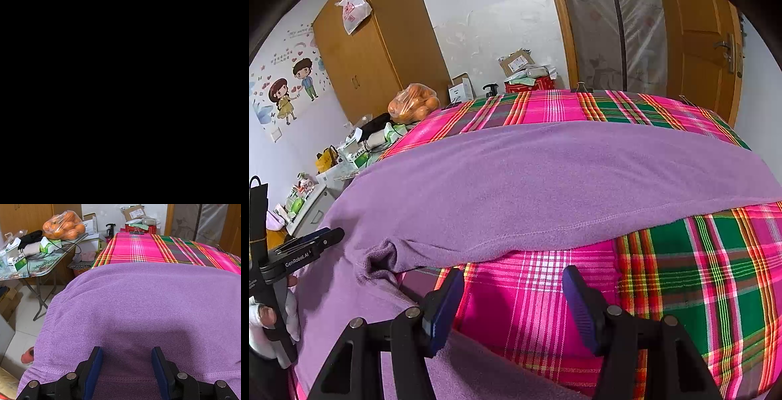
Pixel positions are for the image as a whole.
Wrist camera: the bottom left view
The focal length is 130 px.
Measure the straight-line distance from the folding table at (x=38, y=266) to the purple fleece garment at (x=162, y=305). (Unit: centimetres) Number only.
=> 64.1
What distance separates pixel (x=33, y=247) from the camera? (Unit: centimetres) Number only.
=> 67.3
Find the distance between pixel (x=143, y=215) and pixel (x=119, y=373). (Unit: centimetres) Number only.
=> 135.8
